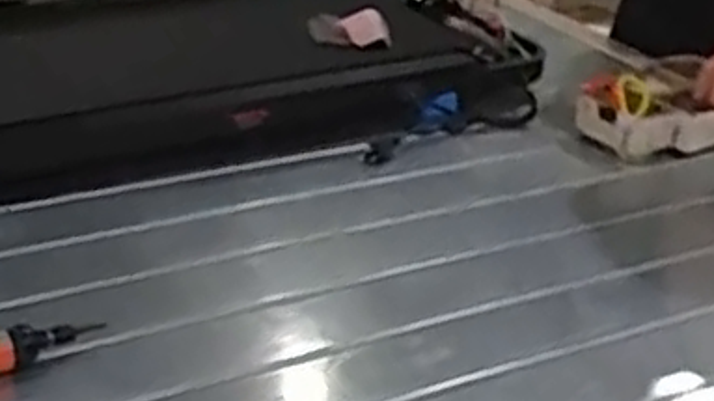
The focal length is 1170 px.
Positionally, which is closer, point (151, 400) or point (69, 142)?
point (151, 400)

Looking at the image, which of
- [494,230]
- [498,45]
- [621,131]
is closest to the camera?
[494,230]

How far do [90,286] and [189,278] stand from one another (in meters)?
0.114

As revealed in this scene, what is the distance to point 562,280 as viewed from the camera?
1.403 m

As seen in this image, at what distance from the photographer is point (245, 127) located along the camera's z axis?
1.606 metres

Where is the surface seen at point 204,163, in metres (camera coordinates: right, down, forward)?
(-0.200, -0.049, 1.522)

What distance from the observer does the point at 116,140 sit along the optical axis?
4.780ft

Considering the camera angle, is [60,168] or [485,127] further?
[485,127]

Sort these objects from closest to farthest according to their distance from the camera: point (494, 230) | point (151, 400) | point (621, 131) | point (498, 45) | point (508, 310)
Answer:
point (151, 400) < point (508, 310) < point (494, 230) < point (621, 131) < point (498, 45)

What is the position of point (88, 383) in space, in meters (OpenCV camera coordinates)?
(-0.256, 0.174, 1.095)

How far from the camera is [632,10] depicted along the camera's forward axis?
2.144 m

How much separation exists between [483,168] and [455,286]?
1.233ft

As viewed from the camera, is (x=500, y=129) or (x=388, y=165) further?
(x=500, y=129)

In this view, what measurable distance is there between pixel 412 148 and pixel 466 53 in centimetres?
30.2

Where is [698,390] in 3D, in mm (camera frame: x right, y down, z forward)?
(348, 195, 1224)

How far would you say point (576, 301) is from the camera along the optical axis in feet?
4.504

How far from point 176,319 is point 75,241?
0.196 m

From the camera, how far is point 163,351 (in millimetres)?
1170

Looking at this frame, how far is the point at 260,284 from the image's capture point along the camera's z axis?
1.307 meters

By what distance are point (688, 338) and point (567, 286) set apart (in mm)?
150

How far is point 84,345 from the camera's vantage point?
1135 millimetres

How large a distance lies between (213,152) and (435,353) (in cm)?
47.9

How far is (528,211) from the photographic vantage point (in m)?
1.557
